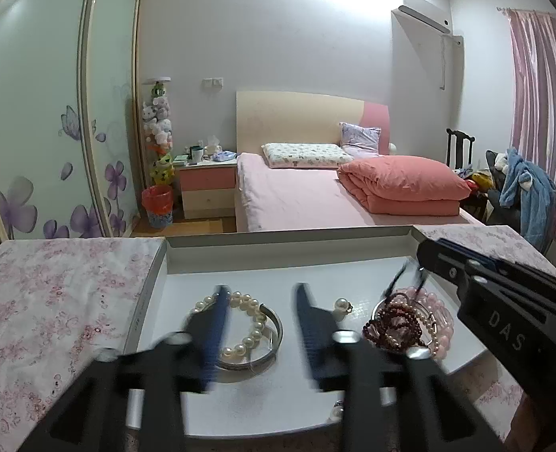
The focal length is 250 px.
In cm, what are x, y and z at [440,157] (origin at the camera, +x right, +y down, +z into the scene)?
(204.4, -85.2, 249.3)

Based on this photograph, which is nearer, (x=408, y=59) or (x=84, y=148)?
(x=84, y=148)

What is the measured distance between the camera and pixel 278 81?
6.124ft

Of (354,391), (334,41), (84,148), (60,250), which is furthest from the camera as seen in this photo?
(334,41)

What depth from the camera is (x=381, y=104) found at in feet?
6.75

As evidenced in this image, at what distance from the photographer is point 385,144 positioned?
2.19 meters

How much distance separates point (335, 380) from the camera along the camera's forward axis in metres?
0.07

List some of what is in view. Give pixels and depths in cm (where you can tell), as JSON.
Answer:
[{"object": "tray", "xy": [286, 250], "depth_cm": 27.9}, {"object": "pearl bracelet", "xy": [240, 321]}]

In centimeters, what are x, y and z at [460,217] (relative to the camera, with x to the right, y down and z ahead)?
(112.0, -5.7, 119.7)

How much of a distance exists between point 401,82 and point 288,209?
209.4cm

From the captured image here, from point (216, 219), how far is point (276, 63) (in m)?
1.44

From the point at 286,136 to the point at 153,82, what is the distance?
122.8cm

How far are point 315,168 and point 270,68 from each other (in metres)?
0.99

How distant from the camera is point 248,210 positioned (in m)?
1.16

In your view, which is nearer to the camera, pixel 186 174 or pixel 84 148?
pixel 84 148

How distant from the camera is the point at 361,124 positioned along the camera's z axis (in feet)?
6.82

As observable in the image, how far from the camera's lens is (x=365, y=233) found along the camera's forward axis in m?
0.30

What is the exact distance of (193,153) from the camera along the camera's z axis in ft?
5.93
